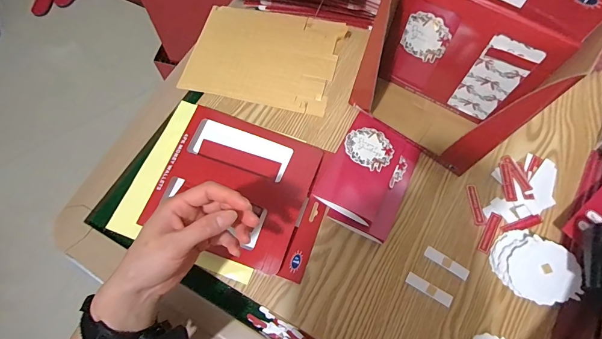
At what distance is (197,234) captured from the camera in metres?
0.28

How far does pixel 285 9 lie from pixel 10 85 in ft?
3.66

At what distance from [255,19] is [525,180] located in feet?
1.62

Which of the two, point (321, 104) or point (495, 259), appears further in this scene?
point (321, 104)

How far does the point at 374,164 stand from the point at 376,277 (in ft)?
0.48

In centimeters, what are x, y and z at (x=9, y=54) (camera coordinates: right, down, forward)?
(-93.8, -36.9, 110.8)

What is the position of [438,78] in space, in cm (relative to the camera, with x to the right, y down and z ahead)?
(20.8, -13.8, 52.1)

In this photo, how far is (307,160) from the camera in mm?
480

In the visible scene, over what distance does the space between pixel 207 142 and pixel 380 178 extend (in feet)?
0.81

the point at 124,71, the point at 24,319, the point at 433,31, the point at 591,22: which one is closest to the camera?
the point at 591,22

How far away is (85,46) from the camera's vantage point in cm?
132.9

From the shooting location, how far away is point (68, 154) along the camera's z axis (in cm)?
111.6

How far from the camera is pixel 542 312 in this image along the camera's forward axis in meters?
0.42

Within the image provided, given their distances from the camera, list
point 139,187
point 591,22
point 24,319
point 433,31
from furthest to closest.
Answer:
point 24,319
point 139,187
point 433,31
point 591,22

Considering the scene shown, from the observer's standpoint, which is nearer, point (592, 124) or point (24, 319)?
point (592, 124)

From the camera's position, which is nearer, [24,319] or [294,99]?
[294,99]

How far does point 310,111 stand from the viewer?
529mm

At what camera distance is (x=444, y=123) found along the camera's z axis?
1.683 ft

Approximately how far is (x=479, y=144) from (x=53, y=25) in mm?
1407

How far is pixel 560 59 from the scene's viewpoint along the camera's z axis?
366 mm

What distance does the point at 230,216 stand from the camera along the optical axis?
11.73 inches

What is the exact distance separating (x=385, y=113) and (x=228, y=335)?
0.37m

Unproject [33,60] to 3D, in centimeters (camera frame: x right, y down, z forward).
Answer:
(-92.2, -37.6, 118.7)
